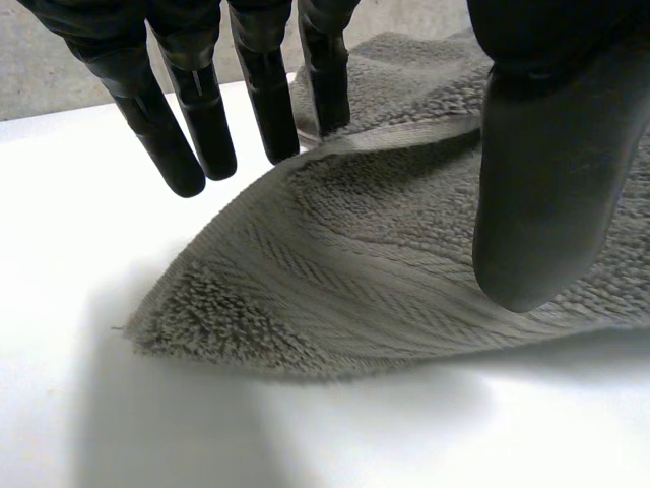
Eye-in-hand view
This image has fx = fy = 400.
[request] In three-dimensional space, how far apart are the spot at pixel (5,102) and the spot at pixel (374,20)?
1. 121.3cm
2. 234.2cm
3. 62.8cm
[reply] 3. 62.8cm
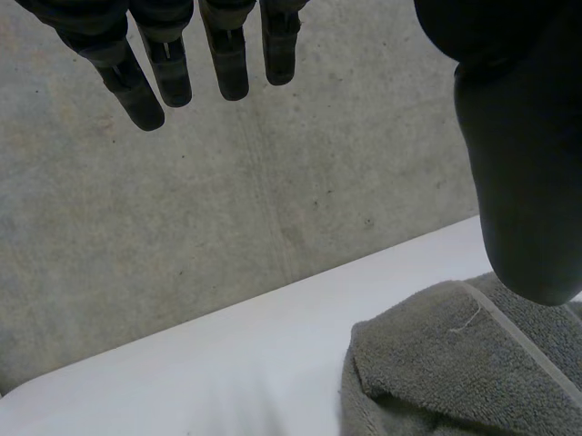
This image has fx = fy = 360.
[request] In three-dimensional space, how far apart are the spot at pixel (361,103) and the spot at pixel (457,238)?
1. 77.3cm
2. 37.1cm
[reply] 2. 37.1cm
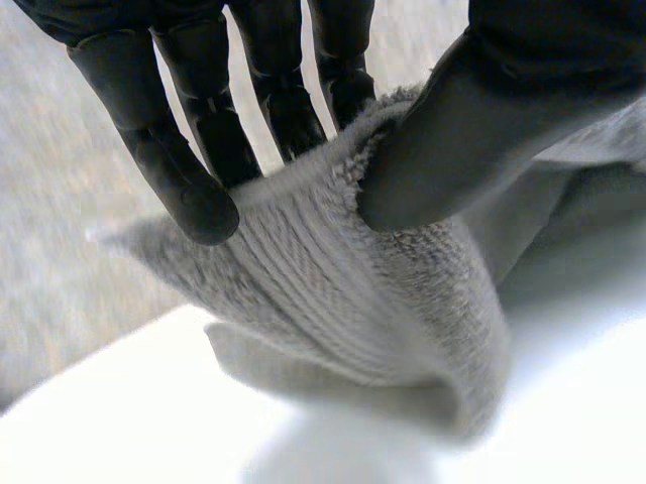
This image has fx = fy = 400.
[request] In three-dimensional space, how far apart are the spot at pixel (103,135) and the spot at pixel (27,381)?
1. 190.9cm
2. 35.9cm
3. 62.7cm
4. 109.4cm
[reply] 2. 35.9cm
